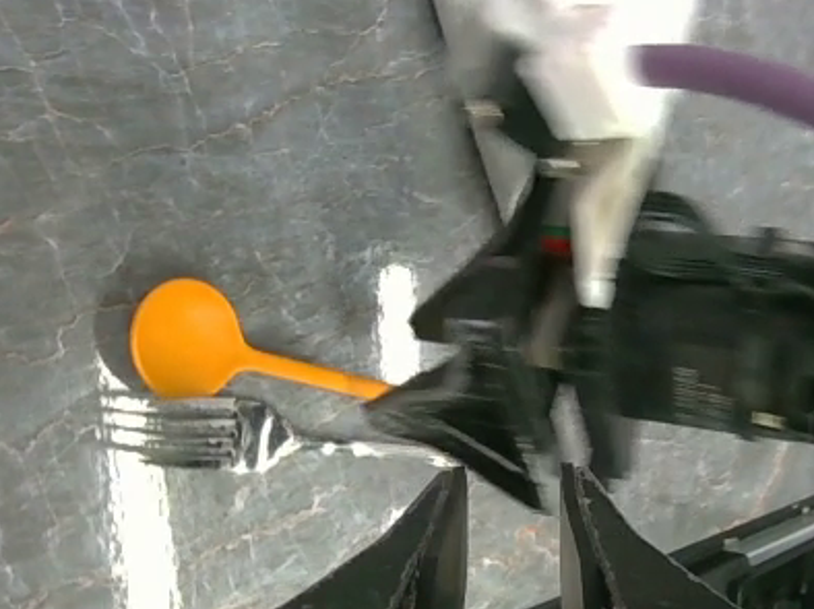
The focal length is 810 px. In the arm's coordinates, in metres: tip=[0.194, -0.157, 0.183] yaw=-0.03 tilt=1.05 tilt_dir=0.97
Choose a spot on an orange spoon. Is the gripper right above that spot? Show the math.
Orange spoon: at (189, 347)
Spot straight below the gripper: (165, 421)
Error right in the image ≈ 0.003 m
Error up in the image ≈ 0.026 m
Image right, in the arm's axes = (cos(yaw), sin(yaw)) = (cos(-0.03), sin(-0.03)) = (1.000, -0.030)
Image up, in the arm's axes = (-sin(yaw), cos(yaw)) = (0.030, 1.000)
Move = error right × image right + error up × image up = 0.003 × (1.000, -0.030) + 0.026 × (0.030, 1.000) = (0.004, 0.026) m
Target = tip + move = (0.194, -0.157) + (0.004, 0.026) = (0.198, -0.131) m
Distance to move = √(0.004² + 0.026²) = 0.026 m
Lined up (within 0.02 m)? 0.026 ≥ 0.02, so no
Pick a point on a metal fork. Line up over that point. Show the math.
Metal fork: at (207, 434)
Spot straight below the gripper: (165, 421)
Error right in the image ≈ 0.015 m
Error up in the image ≈ -0.006 m
Image right, in the arm's axes = (cos(yaw), sin(yaw)) = (cos(-0.03), sin(-0.03)) = (1.000, -0.030)
Image up, in the arm's axes = (-sin(yaw), cos(yaw)) = (0.030, 1.000)
Move = error right × image right + error up × image up = 0.015 × (1.000, -0.030) + (-0.006) × (0.030, 1.000) = (0.015, -0.006) m
Target = tip + move = (0.194, -0.157) + (0.015, -0.006) = (0.209, -0.163) m
Distance to move = √(0.015² + (-0.006)²) = 0.016 m
Lined up before moving (within 0.02 m)? 0.016 < 0.02, so yes
